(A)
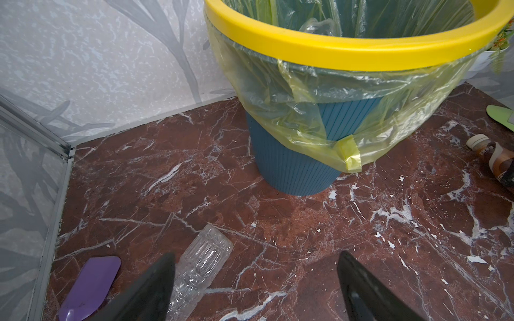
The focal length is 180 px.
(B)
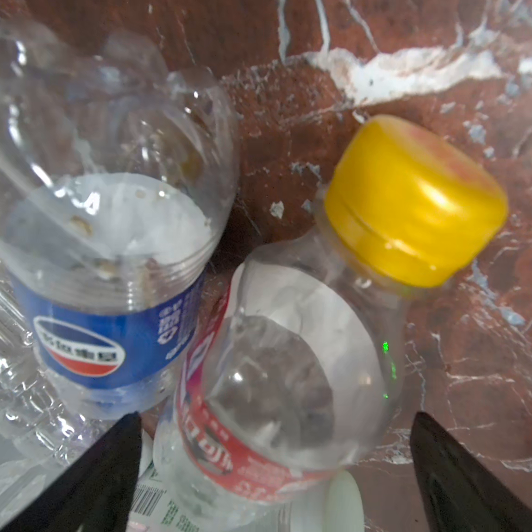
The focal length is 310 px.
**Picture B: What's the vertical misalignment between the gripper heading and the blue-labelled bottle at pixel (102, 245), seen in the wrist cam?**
60 millimeters up

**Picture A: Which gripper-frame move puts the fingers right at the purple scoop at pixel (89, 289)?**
269 millimeters left, 218 millimeters down, 107 millimeters forward

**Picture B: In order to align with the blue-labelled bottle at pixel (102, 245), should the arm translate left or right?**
Left

